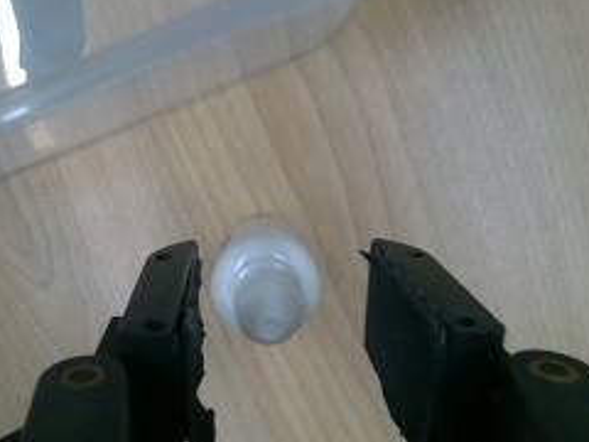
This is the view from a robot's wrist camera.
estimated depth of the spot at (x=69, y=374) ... 65 millimetres
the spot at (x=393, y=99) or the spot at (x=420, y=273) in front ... the spot at (x=420, y=273)
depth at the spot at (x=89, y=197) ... 186 millimetres
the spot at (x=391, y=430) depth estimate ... 209 millimetres
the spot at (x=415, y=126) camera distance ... 194 millimetres
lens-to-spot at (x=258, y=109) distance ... 188 millimetres
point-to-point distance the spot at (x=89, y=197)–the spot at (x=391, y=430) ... 145 millimetres
